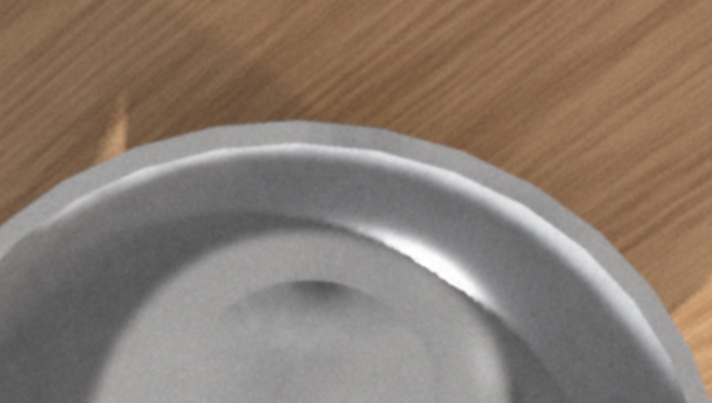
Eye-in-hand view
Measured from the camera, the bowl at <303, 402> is 18.4 cm away.
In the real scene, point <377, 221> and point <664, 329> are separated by 5.5 cm, point to point.
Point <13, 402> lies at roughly 16.2 cm from the camera.
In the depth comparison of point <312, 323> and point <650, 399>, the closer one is point <650, 399>.
